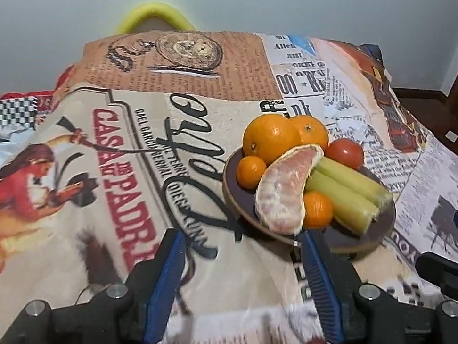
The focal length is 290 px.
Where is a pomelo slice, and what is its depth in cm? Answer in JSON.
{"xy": [279, 205], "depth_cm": 24.4}
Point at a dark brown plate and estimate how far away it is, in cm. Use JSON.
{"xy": [342, 241], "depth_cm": 25.2}
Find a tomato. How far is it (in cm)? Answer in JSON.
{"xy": [350, 154], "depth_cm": 33.1}
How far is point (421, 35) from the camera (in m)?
1.494
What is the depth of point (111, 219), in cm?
24.7
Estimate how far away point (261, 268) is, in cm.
23.9
